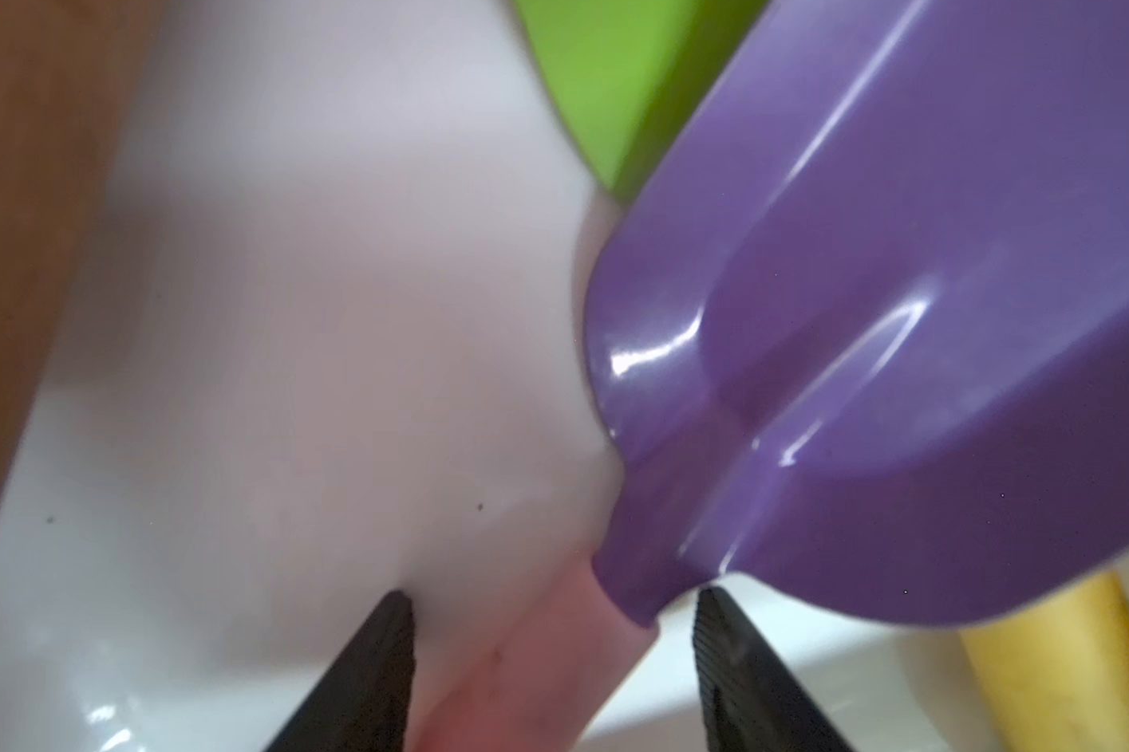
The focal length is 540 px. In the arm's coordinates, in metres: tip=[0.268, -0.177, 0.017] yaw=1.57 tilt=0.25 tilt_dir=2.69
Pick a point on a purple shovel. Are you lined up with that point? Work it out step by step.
Purple shovel: at (988, 265)
Spot straight below the gripper: (553, 622)
Offset right in the image ~ 0.052 m
Offset up in the image ~ 0.062 m
Image right, in the arm's axes = (cos(yaw), sin(yaw)) = (cos(1.57), sin(1.57)) = (0.001, 1.000)
Image up, in the arm's axes = (-sin(yaw), cos(yaw)) = (-1.000, 0.001)
Move = offset right * image right + offset up * image up = 0.052 * (0.001, 1.000) + 0.062 * (-1.000, 0.001) = (-0.062, 0.052) m
Target = tip + move = (0.268, -0.177) + (-0.062, 0.052) = (0.206, -0.125) m
Length of the move = sqrt((-0.062)**2 + 0.052**2) = 0.081 m
Lined up (within 0.02 m)? 0.081 >= 0.02, so no
